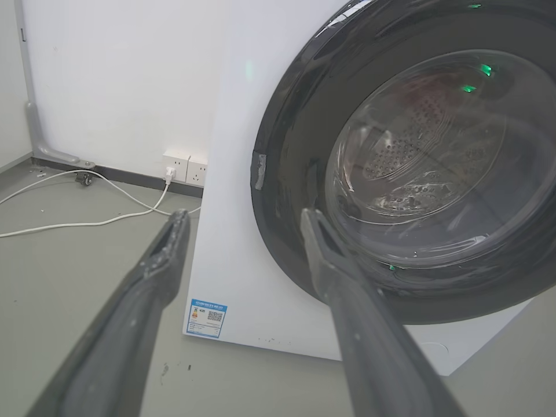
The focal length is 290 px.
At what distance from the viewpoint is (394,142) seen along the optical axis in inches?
16.60

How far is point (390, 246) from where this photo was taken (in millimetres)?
478

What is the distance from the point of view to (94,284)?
686 millimetres

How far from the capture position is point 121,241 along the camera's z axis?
0.833 metres

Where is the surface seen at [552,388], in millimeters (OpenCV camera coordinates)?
(700, 461, 749)

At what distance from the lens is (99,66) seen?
843 millimetres

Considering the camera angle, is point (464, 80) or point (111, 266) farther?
point (111, 266)

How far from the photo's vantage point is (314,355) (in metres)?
0.647

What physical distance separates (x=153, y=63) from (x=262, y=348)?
87.5cm

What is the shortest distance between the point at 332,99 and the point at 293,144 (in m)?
0.065

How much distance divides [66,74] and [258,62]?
903 millimetres

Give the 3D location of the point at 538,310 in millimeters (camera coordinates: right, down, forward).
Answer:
(877, 345, 1005)

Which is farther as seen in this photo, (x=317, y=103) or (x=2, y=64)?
(x=2, y=64)

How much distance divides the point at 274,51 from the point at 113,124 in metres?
0.880

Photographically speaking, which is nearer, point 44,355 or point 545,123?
point 545,123

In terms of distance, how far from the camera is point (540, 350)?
0.854m

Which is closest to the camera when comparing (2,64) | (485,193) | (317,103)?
(317,103)

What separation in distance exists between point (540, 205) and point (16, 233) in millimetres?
1170

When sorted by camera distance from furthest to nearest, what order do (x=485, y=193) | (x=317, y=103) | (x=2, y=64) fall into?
(x=2, y=64) → (x=485, y=193) → (x=317, y=103)

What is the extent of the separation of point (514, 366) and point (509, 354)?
41 millimetres

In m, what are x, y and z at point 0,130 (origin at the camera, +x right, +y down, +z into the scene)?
(-0.879, -0.248, 0.797)

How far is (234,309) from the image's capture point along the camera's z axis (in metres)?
0.552

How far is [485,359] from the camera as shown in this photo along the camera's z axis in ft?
2.588
